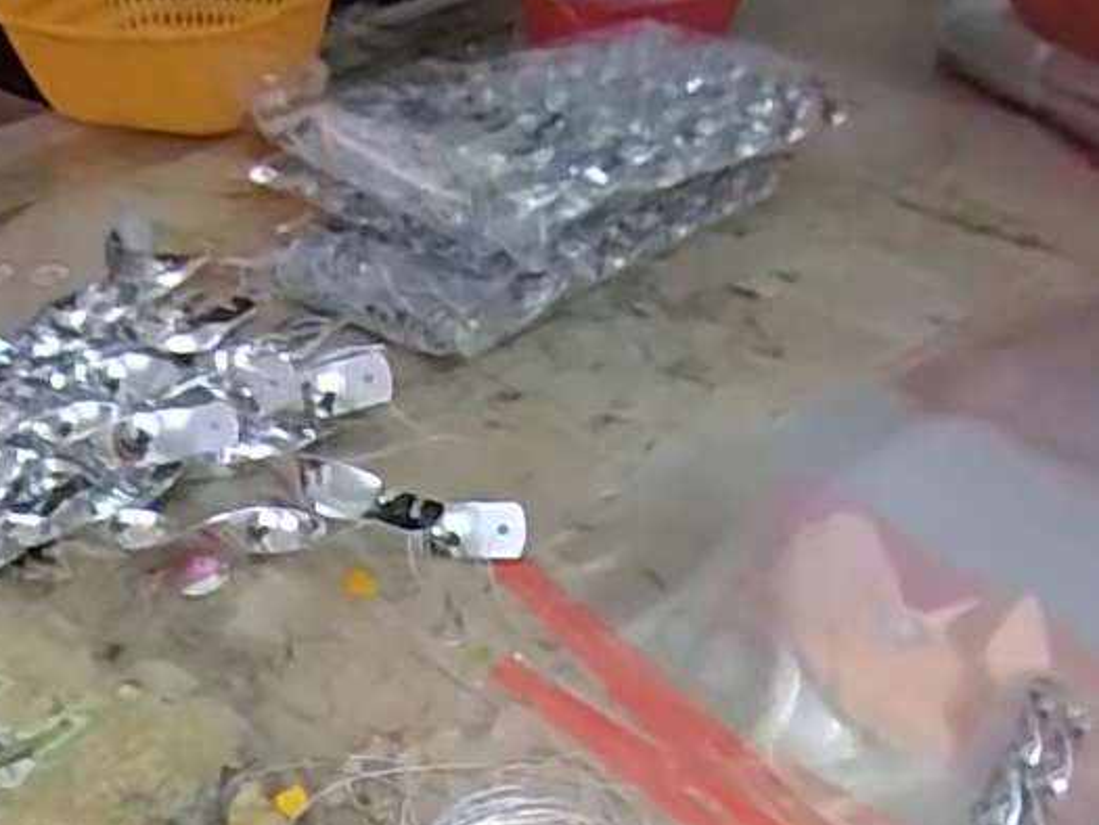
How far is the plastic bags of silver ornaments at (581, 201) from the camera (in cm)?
72.0
